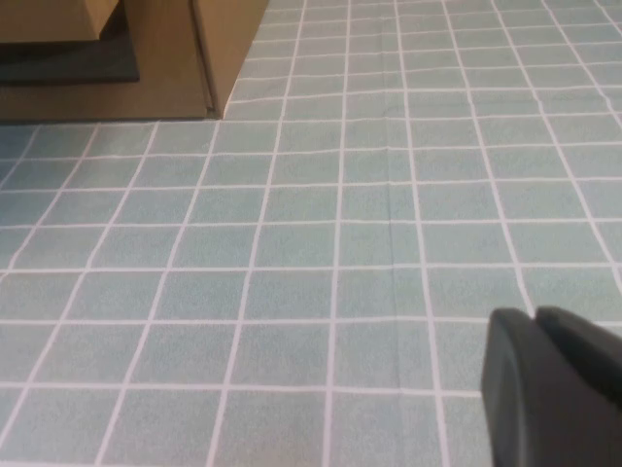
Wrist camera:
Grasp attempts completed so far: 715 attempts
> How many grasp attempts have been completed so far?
715 attempts
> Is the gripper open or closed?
Can't tell; only part is visible.
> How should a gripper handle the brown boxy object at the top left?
Approach it slowly and hold it by a firm edge, without squeezing hard enough to dent it.
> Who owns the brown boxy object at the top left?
The photo can't tell.
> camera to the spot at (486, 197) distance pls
Maybe 367 mm.
